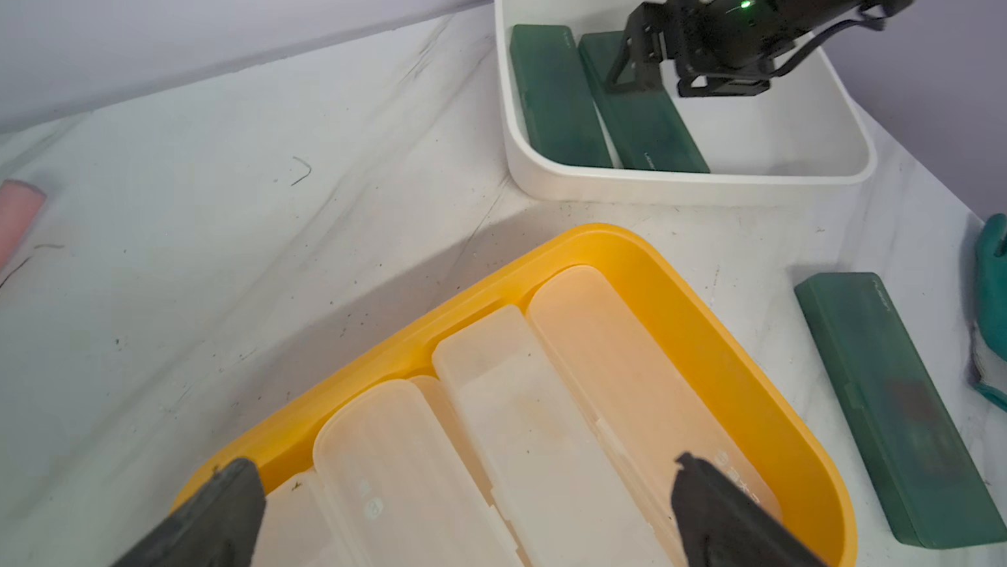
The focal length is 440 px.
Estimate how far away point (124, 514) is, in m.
0.28
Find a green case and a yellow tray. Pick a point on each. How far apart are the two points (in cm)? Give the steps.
Green case: at (939, 508), depth: about 31.7 cm
Yellow tray: at (727, 378), depth: about 30.9 cm
Difference in the image plane: about 18.3 cm
Depth difference = 31.7 - 30.9 = 0.8 cm
Distance = sqrt(difference in the image plane^2 + depth difference^2) = sqrt(18.3^2 + 0.8^2) = 18.3 cm
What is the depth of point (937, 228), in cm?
47.6
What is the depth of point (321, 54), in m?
0.47
